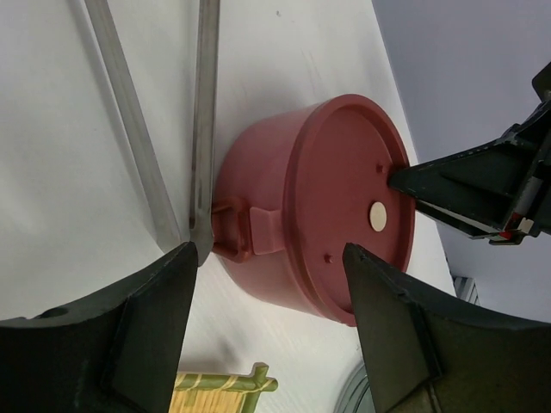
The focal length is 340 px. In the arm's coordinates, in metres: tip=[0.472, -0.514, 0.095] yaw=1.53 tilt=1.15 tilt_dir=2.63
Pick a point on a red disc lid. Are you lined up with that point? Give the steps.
Red disc lid: pixel (339, 201)
Spot straight below the gripper: (187, 247)
Offset right in the picture ~ 0.065 m
Offset up in the picture ~ 0.029 m
Picture right, in the arm's axes = (cos(yaw), sin(yaw)) = (cos(1.53), sin(1.53)) = (0.041, 0.999)
Picture up, in the arm's axes = (-sin(yaw), cos(yaw)) = (-0.999, 0.041)
Move = offset right * picture right + offset up * picture up = 0.065 * (0.041, 0.999) + 0.029 * (-0.999, 0.041) = (-0.026, 0.066) m
New position = tip + move = (0.472, -0.514) + (-0.026, 0.066) = (0.446, -0.448) m
Distance to move = sqrt((-0.026)**2 + 0.066**2) = 0.071 m
Lined up (within 0.02 m)? 0.071 >= 0.02, so no
